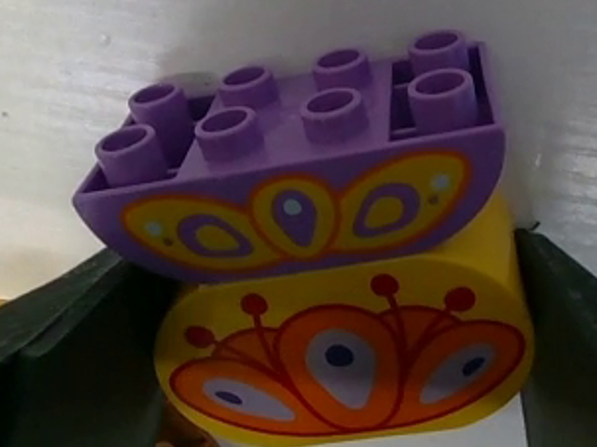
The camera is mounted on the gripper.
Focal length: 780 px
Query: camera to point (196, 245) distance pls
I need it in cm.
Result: 11.2 cm
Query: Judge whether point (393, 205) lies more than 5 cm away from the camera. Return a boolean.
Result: true
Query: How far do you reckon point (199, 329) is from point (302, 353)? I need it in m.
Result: 0.016 m
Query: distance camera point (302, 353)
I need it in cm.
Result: 12.3 cm
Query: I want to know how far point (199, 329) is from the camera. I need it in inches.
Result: 4.9 in
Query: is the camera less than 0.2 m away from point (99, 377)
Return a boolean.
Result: true
